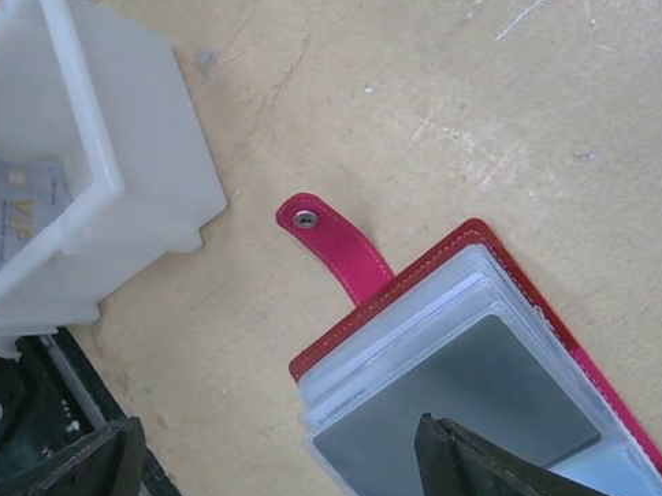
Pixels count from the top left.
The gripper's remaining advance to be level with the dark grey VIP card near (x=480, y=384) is 42 mm.
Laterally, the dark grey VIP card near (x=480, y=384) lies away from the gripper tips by 67 mm right.
